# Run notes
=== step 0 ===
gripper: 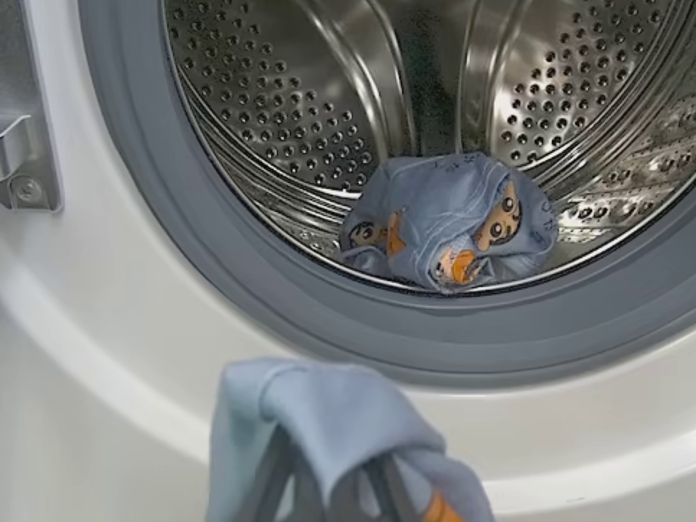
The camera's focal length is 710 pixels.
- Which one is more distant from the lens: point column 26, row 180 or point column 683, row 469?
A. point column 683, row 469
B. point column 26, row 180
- A
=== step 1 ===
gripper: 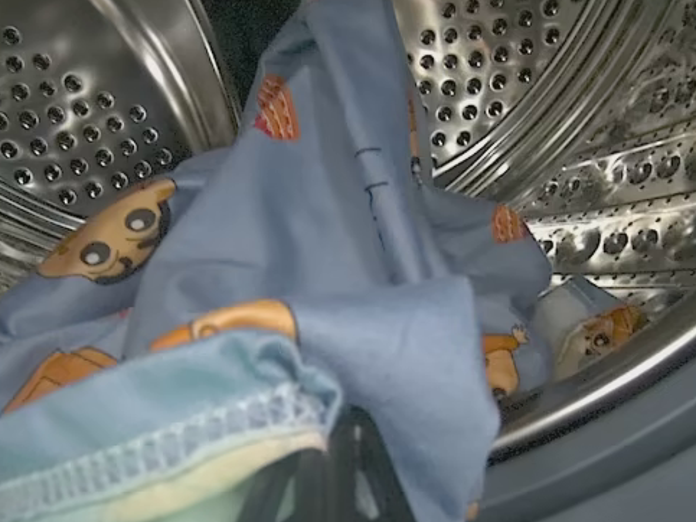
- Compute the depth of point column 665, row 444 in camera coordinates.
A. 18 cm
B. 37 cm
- A
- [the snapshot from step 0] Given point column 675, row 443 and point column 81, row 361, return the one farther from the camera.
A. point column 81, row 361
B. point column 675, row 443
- B
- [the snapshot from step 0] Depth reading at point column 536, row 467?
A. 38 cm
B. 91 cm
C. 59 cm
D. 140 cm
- A
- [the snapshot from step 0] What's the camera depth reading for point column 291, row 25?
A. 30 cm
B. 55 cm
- B
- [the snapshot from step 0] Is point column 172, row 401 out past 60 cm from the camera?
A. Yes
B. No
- B
